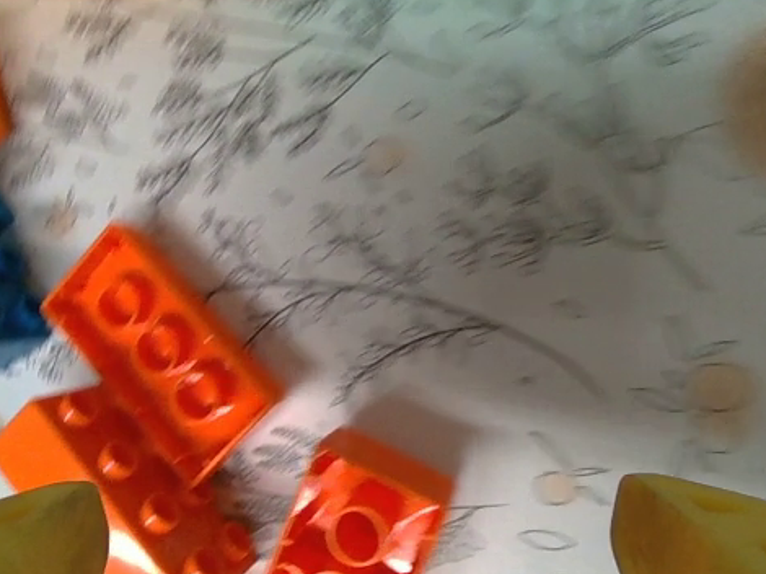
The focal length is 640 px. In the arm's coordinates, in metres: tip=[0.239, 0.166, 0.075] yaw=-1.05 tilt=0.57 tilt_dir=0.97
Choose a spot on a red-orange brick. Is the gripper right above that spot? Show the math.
Red-orange brick: pixel (339, 568)
Where the gripper would land: (427, 427)
Offset right in the picture ≈ -0.017 m
Offset up in the picture ≈ -0.027 m
Picture right, in the arm's axes = (cos(yaw), sin(yaw)) = (cos(-1.05), sin(-1.05)) = (0.498, -0.867)
Picture up, in the arm's axes = (-sin(yaw), cos(yaw)) = (0.867, 0.498)
Move = offset right × picture right + offset up × picture up = -0.017 × (0.498, -0.867) + (-0.027) × (0.867, 0.498) = (-0.032, 0.001) m
New position = tip + move = (0.239, 0.166) + (-0.032, 0.001) = (0.207, 0.167) m
Distance to move = √((-0.032)² + 0.001²) = 0.032 m
Lined up (within 0.02 m)? 0.032 ≥ 0.02, so no
